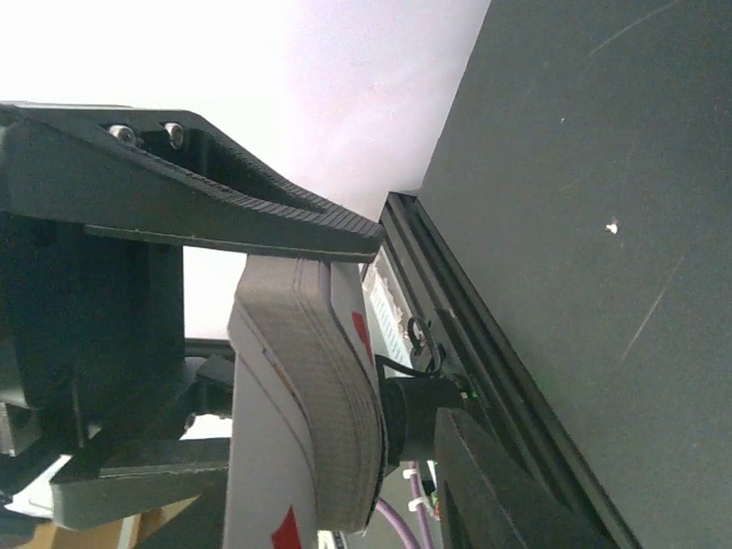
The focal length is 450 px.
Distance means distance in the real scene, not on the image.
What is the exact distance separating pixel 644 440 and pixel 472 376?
0.459 feet

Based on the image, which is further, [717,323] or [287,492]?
[717,323]

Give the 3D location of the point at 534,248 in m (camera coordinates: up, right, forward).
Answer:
(0.019, 0.121, 0.311)

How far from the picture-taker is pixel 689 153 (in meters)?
0.21

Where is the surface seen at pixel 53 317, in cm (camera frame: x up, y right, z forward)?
(-1.0, -7.4, 10.6)

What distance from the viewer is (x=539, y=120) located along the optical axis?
0.32m

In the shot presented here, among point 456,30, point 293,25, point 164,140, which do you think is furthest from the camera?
point 456,30

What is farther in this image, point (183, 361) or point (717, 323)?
point (717, 323)

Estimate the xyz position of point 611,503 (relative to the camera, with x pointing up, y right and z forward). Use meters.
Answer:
(-0.120, 0.132, 0.234)

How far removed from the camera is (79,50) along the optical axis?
41.5 cm

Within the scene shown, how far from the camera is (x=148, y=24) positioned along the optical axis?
0.41 meters

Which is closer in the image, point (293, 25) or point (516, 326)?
point (516, 326)

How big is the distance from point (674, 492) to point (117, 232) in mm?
247

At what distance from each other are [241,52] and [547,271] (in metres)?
0.36

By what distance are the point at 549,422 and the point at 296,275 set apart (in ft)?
0.83

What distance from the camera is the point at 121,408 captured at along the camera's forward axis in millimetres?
136

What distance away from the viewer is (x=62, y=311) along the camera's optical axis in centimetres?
10.8

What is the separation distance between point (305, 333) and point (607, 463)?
0.23 metres

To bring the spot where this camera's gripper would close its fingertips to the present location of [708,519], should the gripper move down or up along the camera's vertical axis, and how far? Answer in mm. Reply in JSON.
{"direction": "down", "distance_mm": 70}

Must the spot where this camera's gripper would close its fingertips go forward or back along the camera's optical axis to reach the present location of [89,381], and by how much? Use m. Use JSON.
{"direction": "forward", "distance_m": 0.026}

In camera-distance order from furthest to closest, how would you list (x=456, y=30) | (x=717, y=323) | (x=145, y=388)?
(x=456, y=30)
(x=717, y=323)
(x=145, y=388)

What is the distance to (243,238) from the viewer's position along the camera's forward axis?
9.5 cm

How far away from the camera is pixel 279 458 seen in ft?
0.23

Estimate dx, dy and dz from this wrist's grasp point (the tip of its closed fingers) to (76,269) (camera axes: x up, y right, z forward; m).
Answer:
(0.035, -0.073, 0.014)

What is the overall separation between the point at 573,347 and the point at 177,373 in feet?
0.73

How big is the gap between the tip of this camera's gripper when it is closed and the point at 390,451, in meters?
0.23

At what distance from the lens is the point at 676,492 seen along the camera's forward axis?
201mm
